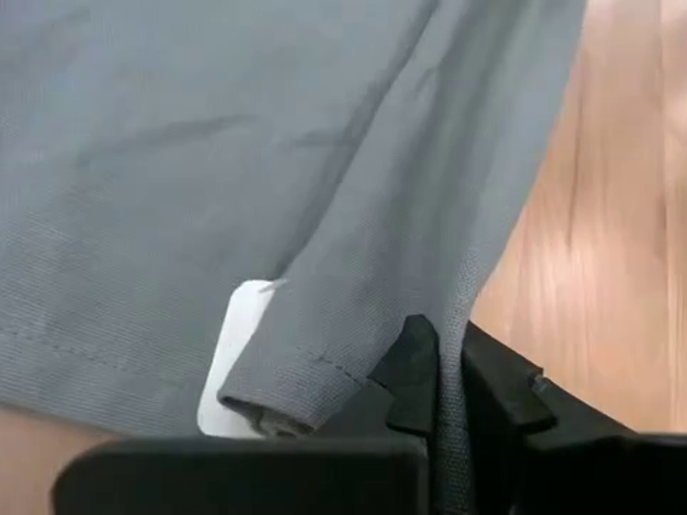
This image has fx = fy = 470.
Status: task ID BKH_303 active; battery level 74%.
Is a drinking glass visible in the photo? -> No, there is none.
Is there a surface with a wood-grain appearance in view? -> Yes, a light brown surface with a wood-grain appearance is visible.
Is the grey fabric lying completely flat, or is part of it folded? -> Part of the grey fabric is folded over.
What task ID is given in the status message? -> BKH_303
Is the gap between the camera and point (119, 176) smaller than 8 cm? (yes/no) -> no
For my depth test, please say which of point (93, 72) and point (626, 346) is the farther object. Tell me briefly. -> Looks like point (626, 346).
Please report the distance between the lens and the white tag @ (229, 346). Tell me briefly. -> Roughly 11.8 cm.
Next: point (138, 85) or point (531, 354), which is closer to the camera? Answer in a sentence. -> It's point (138, 85).
